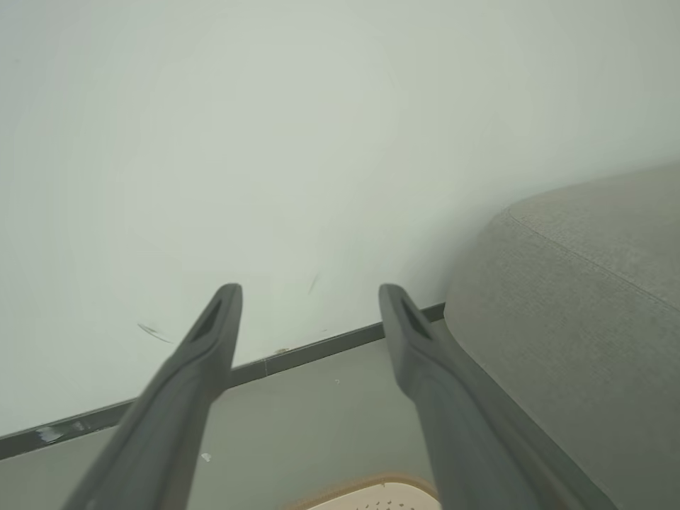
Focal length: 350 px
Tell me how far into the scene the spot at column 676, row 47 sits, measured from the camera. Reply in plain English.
61.6 centimetres from the camera.
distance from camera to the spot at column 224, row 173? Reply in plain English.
Somewhere near 41.3 centimetres.
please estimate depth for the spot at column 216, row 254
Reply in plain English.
The depth is 46.7 centimetres.
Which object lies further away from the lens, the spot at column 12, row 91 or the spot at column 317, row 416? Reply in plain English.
The spot at column 317, row 416, I'd say.
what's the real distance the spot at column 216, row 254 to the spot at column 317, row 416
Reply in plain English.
32.0 centimetres
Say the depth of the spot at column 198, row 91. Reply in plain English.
Close to 35.5 centimetres.
